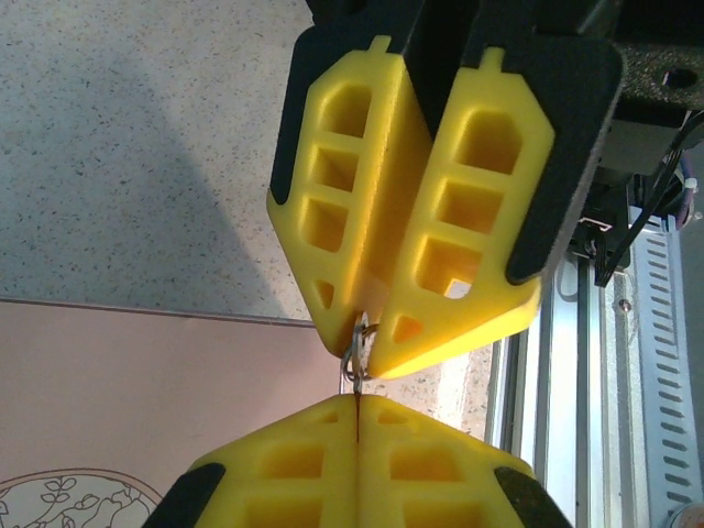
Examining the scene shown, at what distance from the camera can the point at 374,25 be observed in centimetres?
8.6

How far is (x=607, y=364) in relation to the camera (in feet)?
1.02

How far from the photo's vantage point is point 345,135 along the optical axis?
0.09 metres

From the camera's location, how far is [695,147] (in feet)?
1.38

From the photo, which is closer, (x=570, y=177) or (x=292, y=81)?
(x=570, y=177)

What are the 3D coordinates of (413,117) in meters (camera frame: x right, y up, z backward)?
(0.013, 0.032, -0.093)

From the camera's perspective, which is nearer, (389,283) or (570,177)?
(570,177)

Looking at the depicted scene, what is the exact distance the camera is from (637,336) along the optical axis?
0.32m

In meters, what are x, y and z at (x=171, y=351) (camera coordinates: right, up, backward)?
(-0.079, -0.038, -0.186)

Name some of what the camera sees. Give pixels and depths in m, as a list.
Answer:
- key (354, 354): 0.091 m

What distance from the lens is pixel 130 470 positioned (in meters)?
0.17

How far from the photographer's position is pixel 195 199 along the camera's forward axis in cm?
31.3

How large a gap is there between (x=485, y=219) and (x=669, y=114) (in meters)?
0.05

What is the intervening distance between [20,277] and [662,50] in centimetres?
33.5

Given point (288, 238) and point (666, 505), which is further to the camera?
point (666, 505)

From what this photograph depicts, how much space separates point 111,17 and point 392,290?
0.42 meters

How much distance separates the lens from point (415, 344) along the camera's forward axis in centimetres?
8.2

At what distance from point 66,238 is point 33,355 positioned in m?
0.14
